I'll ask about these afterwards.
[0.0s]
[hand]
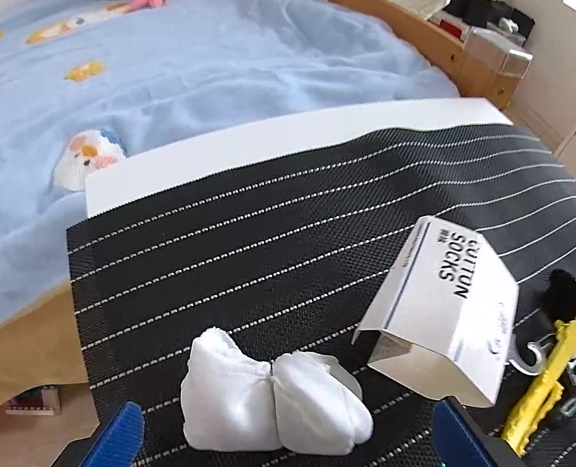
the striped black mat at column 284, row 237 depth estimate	19.0 centimetres
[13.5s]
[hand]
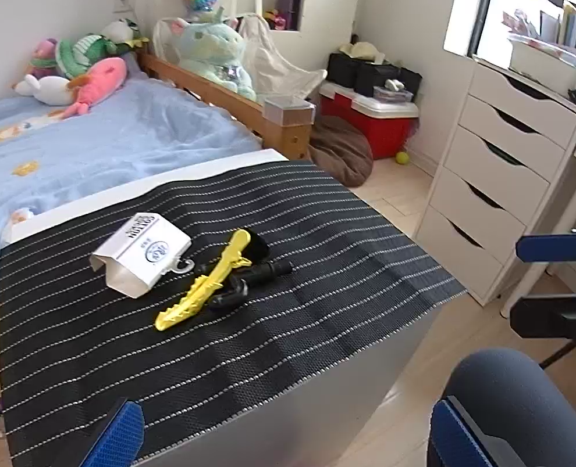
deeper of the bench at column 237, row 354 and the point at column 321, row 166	The point at column 321, row 166
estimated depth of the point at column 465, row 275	106.5 centimetres
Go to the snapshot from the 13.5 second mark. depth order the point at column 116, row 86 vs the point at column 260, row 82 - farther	The point at column 260, row 82
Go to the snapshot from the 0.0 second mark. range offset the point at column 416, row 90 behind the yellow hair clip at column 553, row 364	22.1 centimetres
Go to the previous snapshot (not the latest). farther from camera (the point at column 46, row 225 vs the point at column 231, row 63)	The point at column 231, row 63
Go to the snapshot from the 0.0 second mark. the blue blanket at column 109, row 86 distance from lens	41.1 centimetres
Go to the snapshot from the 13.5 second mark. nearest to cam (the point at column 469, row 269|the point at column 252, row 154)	The point at column 252, row 154
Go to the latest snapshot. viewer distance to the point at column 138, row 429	9.5 centimetres
